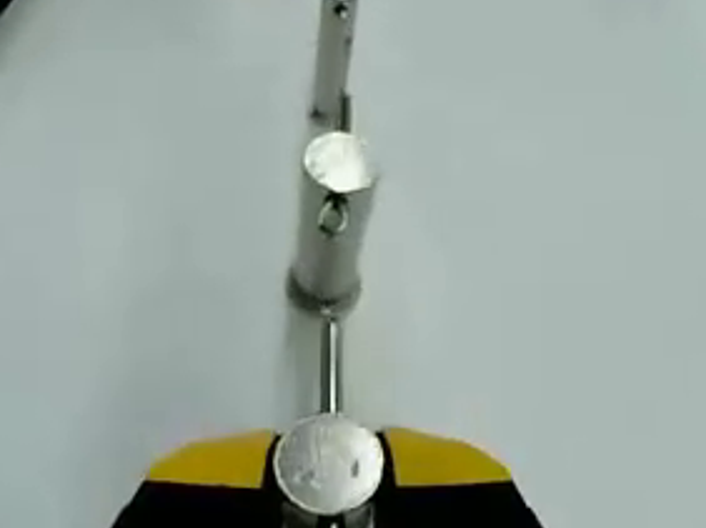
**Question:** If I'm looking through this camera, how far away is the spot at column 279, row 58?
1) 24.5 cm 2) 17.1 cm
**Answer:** 1)

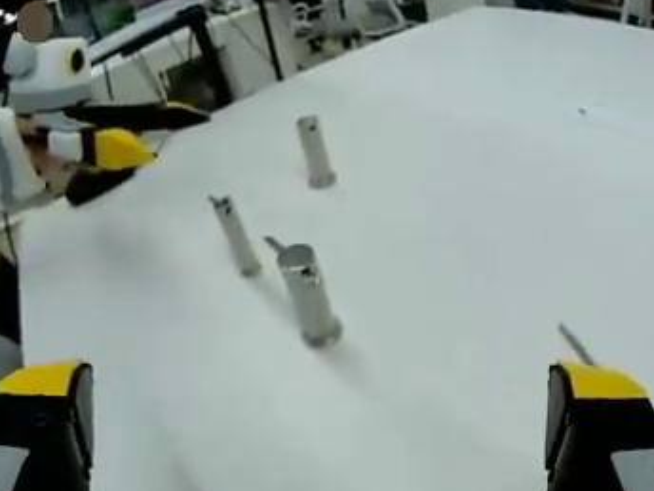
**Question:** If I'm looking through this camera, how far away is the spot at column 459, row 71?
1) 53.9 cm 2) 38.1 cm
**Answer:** 1)

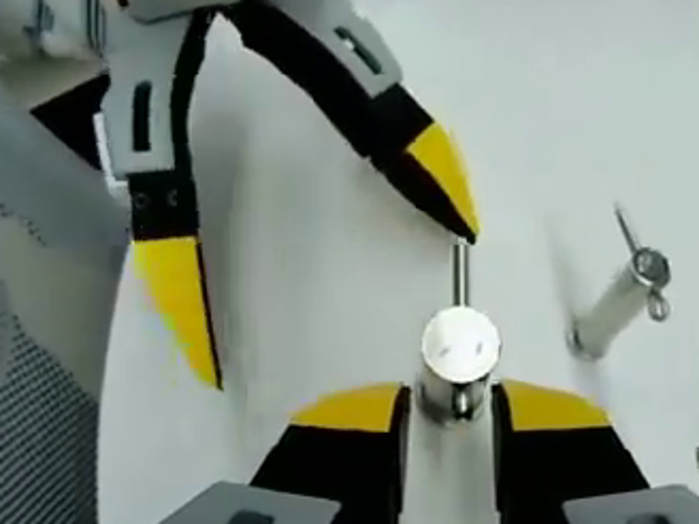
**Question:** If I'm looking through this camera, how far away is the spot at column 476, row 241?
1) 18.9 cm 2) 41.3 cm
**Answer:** 1)

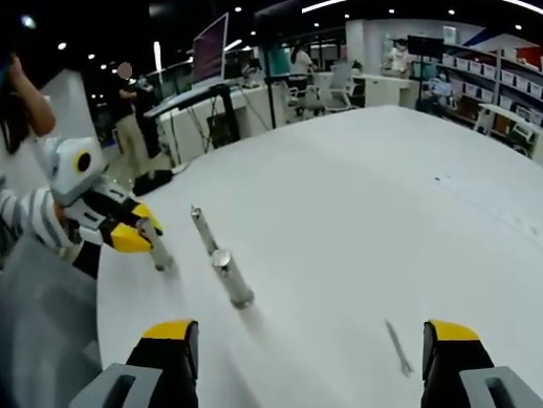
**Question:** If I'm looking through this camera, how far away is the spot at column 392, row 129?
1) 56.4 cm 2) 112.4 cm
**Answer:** 1)

